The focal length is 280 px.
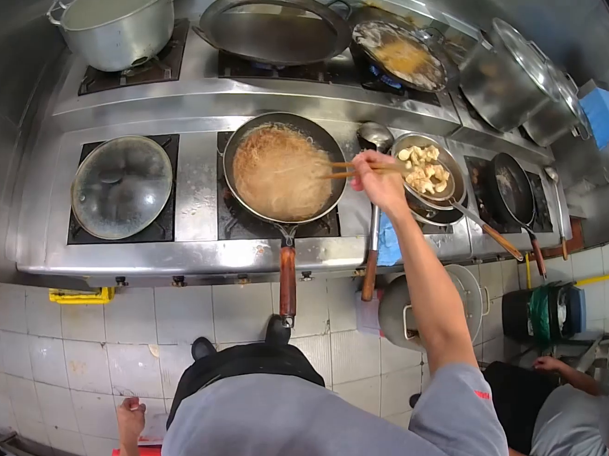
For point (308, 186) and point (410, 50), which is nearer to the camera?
point (308, 186)

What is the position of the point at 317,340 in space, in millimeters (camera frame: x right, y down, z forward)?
(79, 574, 1381)

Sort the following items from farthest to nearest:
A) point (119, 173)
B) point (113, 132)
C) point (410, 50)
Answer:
point (410, 50) → point (113, 132) → point (119, 173)

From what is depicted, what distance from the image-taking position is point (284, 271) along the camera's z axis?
505 mm

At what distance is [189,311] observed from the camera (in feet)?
4.132

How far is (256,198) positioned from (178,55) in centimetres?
46.9

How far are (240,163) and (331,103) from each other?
384 millimetres

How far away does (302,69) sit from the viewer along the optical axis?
2.302 ft

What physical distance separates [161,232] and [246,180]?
23.6 centimetres

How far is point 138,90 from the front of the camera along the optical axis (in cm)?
61.6

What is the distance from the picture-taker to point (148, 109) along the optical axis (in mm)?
678

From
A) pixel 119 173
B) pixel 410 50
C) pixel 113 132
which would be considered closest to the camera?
pixel 119 173

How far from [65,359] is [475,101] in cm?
220.1

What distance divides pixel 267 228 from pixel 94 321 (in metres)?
1.155

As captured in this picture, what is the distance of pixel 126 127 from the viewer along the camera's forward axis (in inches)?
26.39

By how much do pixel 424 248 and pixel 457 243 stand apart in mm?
510

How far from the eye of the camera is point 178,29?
2.146 ft

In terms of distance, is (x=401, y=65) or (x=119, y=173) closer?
(x=119, y=173)

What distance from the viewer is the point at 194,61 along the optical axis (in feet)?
2.127

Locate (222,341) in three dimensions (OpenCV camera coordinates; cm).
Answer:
(-38.7, 55.3, 125.9)

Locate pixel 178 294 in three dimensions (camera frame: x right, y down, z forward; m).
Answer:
(-0.615, 0.327, 1.274)

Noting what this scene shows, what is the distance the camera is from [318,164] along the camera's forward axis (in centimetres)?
69.4
